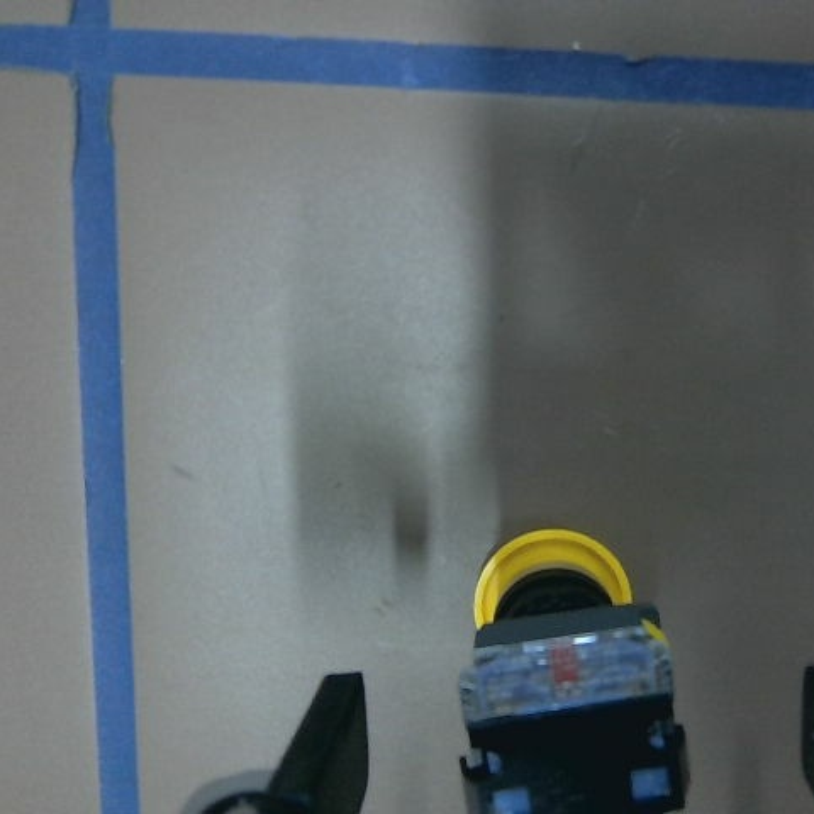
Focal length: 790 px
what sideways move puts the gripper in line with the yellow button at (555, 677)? left 0.006 m
